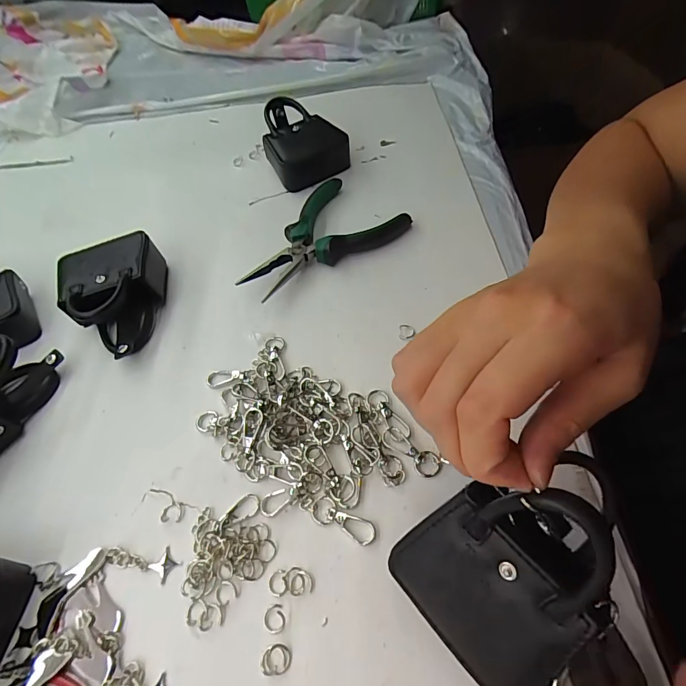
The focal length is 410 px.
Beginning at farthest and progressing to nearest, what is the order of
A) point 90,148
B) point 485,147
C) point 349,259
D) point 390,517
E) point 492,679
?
1. point 90,148
2. point 485,147
3. point 349,259
4. point 390,517
5. point 492,679

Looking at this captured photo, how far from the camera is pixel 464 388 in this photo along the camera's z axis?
15.2cm

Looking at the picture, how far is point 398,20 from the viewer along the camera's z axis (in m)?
0.639

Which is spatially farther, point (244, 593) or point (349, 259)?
point (349, 259)

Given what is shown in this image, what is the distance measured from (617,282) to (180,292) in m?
0.320

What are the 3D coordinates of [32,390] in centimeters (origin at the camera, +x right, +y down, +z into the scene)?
(-23.4, 3.6, 31.3)

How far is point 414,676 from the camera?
198 mm

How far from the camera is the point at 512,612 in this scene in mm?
170

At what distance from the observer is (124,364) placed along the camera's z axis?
0.322m

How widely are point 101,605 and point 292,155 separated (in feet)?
1.241

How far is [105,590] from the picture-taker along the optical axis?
0.756ft

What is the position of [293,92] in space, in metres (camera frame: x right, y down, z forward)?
(-0.066, -0.332, 0.551)

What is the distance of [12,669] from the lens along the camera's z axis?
0.684 feet

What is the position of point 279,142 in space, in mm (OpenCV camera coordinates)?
(-65, -204, 421)

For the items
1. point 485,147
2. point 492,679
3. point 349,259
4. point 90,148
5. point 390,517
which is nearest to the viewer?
point 492,679

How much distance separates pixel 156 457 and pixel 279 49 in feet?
1.949

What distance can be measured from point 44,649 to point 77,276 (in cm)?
24.6

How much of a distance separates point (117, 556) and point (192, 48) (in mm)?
710

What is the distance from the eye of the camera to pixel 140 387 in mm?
308

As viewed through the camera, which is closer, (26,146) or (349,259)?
(349,259)

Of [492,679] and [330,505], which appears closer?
[492,679]

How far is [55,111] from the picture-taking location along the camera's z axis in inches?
21.02
